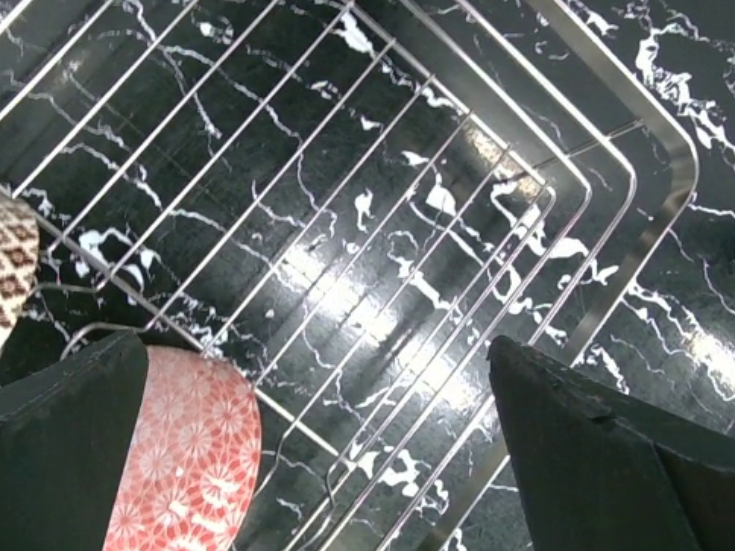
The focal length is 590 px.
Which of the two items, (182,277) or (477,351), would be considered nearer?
(182,277)

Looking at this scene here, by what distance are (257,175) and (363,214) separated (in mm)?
65

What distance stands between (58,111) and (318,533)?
275 millimetres

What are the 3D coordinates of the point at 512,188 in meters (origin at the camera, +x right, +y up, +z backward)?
(0.089, 0.053, -0.371)

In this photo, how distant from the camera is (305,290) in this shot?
33.8 centimetres

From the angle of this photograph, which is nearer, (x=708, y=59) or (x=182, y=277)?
(x=182, y=277)

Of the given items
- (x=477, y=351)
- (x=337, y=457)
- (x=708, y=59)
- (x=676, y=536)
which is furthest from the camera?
(x=708, y=59)

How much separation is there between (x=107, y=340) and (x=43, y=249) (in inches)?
8.23

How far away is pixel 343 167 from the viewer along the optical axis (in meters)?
0.34

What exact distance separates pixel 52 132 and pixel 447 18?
0.775 feet

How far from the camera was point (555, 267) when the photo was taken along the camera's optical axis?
37.9cm

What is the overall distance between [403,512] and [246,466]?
6.31 inches

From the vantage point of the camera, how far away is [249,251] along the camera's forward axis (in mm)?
329

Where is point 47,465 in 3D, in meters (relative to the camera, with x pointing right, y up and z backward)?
(-0.052, -0.031, -0.092)

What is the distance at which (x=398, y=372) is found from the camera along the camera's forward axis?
352mm

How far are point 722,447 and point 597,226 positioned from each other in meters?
0.32

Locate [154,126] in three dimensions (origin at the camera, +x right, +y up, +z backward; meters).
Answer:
(-0.117, 0.081, -0.314)

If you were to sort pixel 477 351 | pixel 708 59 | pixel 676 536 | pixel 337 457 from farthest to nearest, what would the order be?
pixel 708 59, pixel 477 351, pixel 337 457, pixel 676 536

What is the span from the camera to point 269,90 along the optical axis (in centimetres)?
33.1

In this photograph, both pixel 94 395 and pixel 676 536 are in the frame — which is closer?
pixel 676 536

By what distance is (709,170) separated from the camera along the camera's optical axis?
409mm

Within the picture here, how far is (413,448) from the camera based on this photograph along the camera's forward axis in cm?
35.6

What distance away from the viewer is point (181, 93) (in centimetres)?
31.8
